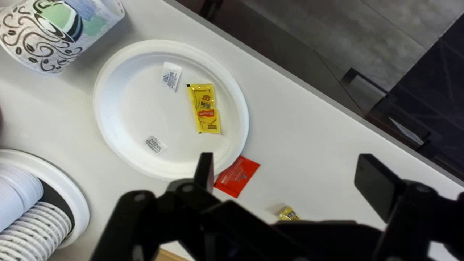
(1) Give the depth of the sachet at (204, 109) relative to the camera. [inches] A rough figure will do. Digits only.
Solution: 15
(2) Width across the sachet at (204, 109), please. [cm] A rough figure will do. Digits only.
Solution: 3
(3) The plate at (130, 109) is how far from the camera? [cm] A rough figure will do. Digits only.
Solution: 40
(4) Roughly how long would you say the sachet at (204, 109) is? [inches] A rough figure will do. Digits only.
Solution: 3
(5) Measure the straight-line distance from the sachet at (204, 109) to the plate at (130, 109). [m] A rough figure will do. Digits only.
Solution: 0.11
